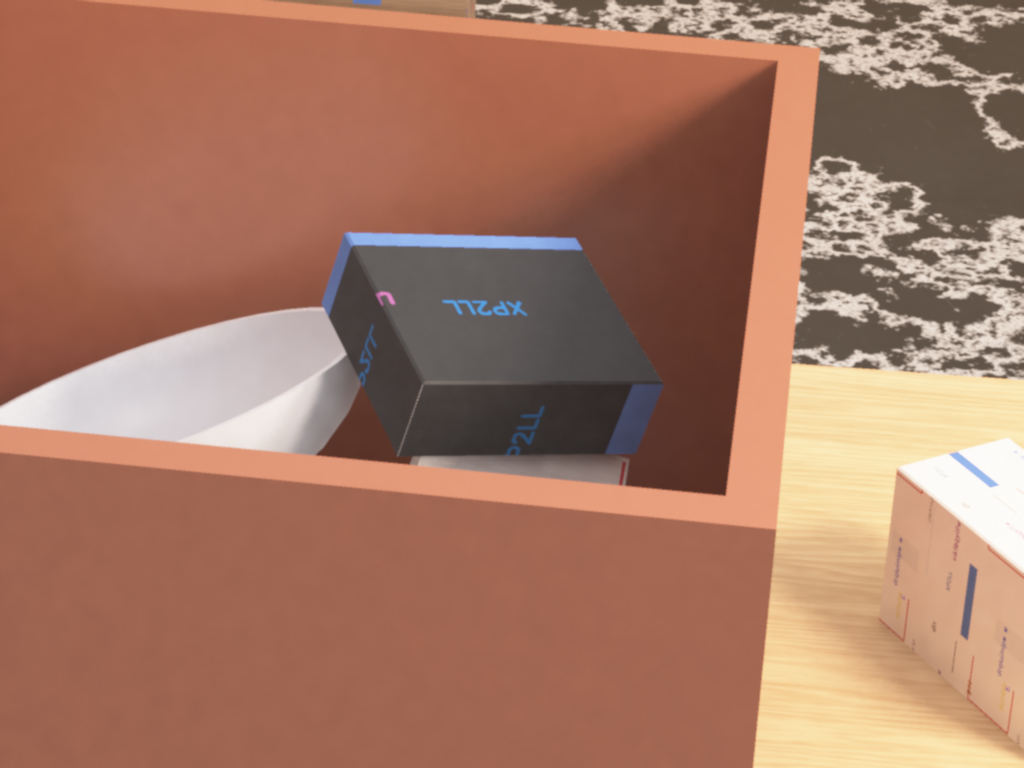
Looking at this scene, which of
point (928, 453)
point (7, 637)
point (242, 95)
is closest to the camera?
point (7, 637)

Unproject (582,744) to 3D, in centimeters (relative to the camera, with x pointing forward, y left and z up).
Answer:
(79.9, -1.8, -9.3)

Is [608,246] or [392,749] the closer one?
[392,749]

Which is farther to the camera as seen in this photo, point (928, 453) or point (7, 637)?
point (928, 453)

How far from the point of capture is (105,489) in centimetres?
77.8

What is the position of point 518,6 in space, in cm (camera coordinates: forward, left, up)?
(333.4, -0.7, 40.7)

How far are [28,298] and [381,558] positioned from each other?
0.346m

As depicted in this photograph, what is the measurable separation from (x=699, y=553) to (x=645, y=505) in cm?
1.8

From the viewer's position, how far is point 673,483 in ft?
3.583

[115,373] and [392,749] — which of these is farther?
[115,373]

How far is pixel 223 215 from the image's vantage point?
41.80 inches

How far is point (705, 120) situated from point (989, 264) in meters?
1.865

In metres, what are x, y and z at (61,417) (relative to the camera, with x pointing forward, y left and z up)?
(1.051, 0.153, -0.011)

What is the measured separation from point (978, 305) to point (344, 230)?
1.784m

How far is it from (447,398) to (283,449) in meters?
0.059

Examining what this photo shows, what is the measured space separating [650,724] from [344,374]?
21.0 centimetres

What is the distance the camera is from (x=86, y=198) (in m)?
1.065

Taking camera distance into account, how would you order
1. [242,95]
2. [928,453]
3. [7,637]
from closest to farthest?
[7,637], [242,95], [928,453]

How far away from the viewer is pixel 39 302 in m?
1.088

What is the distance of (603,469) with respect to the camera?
0.961m

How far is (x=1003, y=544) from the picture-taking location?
1046mm

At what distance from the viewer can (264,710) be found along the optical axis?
31.72 inches

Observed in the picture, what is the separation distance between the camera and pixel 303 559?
2.563ft
